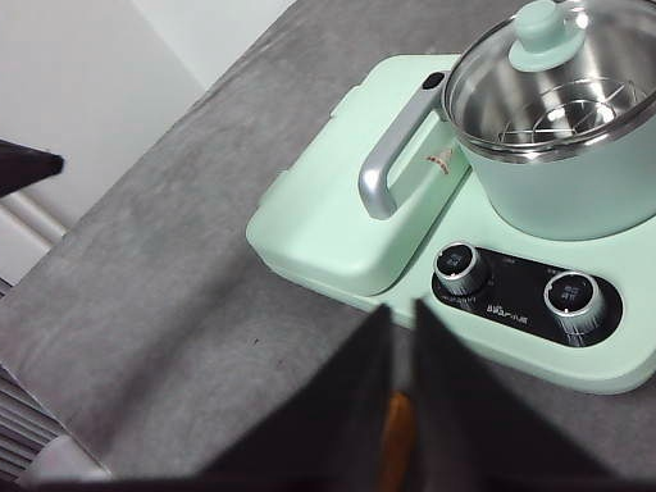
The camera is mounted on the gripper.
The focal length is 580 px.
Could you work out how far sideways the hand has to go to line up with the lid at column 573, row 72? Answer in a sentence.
To be in line with the lid at column 573, row 72, the fingertips should slide 11.9 cm to the right.
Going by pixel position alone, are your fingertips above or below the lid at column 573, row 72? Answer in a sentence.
In the 2D image, the fingertips are below the lid at column 573, row 72.
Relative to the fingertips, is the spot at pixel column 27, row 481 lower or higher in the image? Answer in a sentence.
The spot at pixel column 27, row 481 is lower in the image.
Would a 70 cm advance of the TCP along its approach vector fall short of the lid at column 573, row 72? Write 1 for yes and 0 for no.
0
